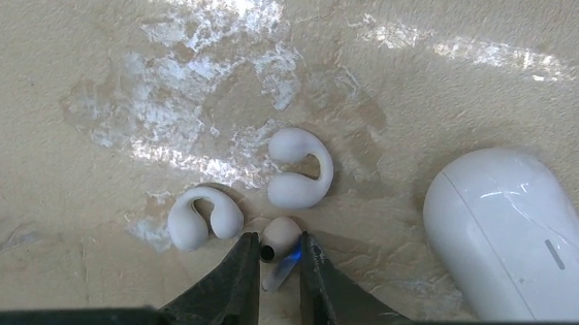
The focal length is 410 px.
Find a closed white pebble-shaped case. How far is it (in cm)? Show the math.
Position in the image: (514, 234)
Edge pixels: (456, 283), (576, 213)
Size in the image = √((576 − 456)² + (283 − 213)²) = 139 px
Real size ≈ 3.8 cm
Depth = focal length × real size ÷ size in the image = 410 × 3.8 ÷ 139 = 11.2 cm
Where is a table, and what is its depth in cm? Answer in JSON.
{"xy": [70, 64], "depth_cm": 15.7}
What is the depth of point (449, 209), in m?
0.12
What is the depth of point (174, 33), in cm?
14.5
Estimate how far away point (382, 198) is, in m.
0.14
